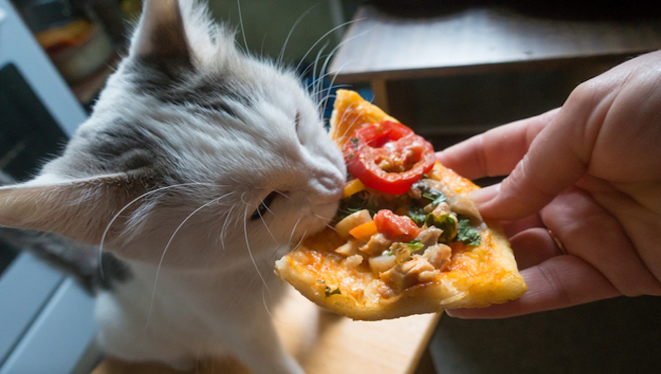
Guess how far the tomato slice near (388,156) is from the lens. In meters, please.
0.226 m

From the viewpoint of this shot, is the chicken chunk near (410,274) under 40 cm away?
Yep

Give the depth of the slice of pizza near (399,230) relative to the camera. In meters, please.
0.197 m

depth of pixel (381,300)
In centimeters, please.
18.5 cm

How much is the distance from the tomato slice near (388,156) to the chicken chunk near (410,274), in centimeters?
6.8 cm

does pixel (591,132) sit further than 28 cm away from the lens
Nope

